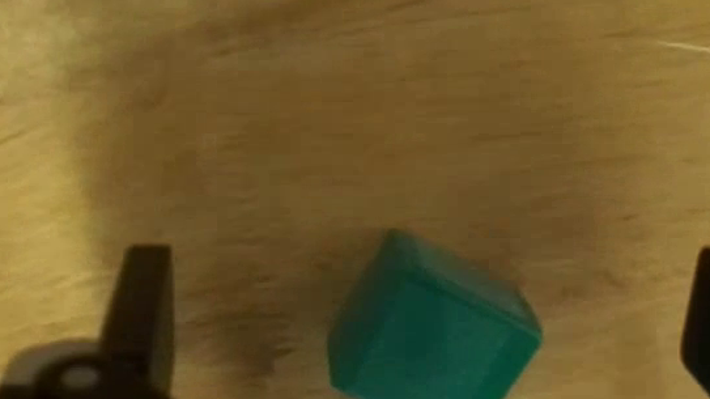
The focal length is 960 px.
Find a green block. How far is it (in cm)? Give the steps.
Location: (436, 335)
Edges: (348, 297), (513, 384)
Apparent size = √((513 - 348)² + (384 - 297)²) = 187 px
Real size ≈ 4.1 cm
Depth = focal length × real size / apparent size = 960 × 4.1 / 187 = 21.0 cm
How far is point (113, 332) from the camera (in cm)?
12.7
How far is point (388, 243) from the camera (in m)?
0.21
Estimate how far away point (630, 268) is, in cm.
22.0
